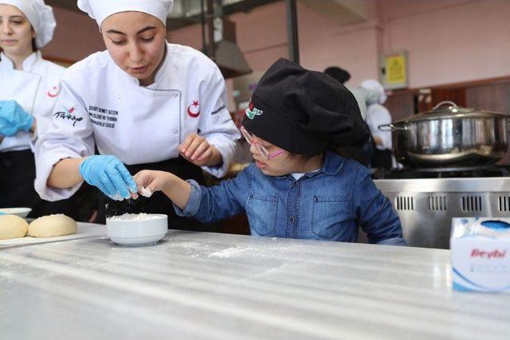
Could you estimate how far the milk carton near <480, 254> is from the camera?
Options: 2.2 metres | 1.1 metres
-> 1.1 metres
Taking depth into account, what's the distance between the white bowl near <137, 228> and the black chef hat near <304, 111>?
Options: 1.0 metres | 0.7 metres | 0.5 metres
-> 0.5 metres
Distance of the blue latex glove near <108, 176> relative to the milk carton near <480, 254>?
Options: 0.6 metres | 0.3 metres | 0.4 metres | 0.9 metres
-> 0.9 metres
